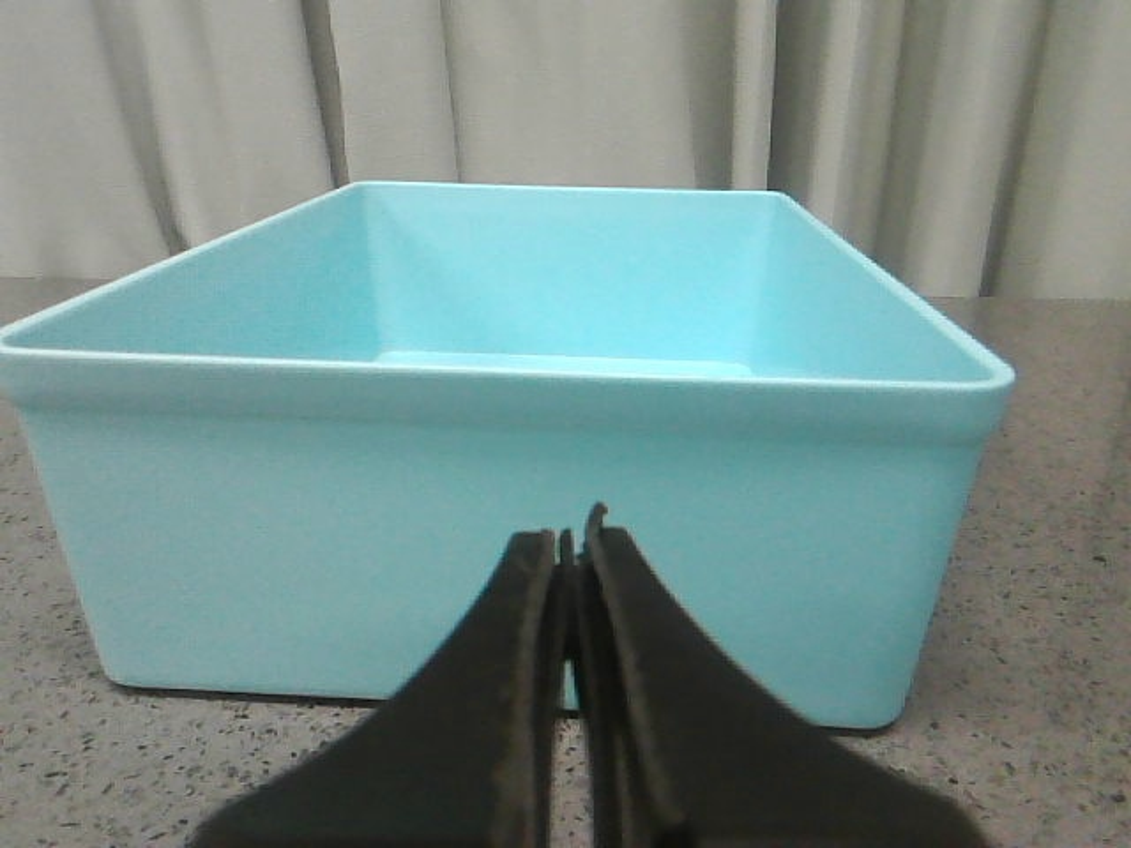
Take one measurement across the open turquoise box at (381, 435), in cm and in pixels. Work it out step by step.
Actual span ~ 22.1 cm
Opposite edges: (18, 414), (976, 471)
Span in pixels = sqrt((976 - 18)**2 + (471 - 414)**2) = 960 px
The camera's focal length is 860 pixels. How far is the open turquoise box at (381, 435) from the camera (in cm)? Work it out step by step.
Depth = focal length * actual span / span in pixels = 860 * 22.1 / 960 = 19.8 cm
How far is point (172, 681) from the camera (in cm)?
23.7
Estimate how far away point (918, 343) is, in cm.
23.8
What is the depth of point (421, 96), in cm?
63.1
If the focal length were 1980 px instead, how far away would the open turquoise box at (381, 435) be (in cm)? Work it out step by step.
Depth = focal length * actual span / span in pixels = 1980 * 22.1 / 960 = 45.6 cm
